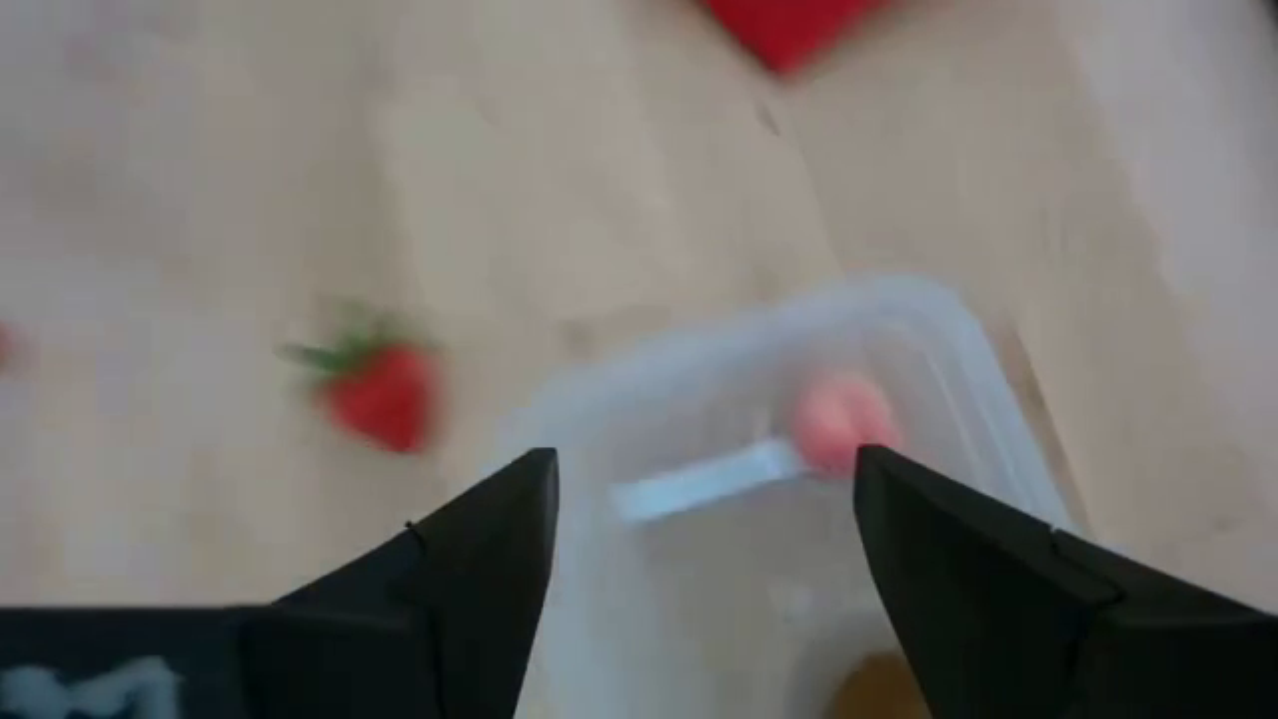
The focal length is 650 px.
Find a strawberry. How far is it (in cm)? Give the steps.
Pixel: (380, 372)
Edges: (330, 414), (425, 351)
Size in pixels = √((425 - 330)² + (414 - 351)²) = 114 px
Physical size ≈ 3.3 cm
Distance from the camera = focal length · physical size / size in pixels = 650 · 3.3 / 114 = 18.8 cm
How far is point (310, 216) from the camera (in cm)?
22.8
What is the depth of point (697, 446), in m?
0.204
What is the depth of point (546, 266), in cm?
21.8
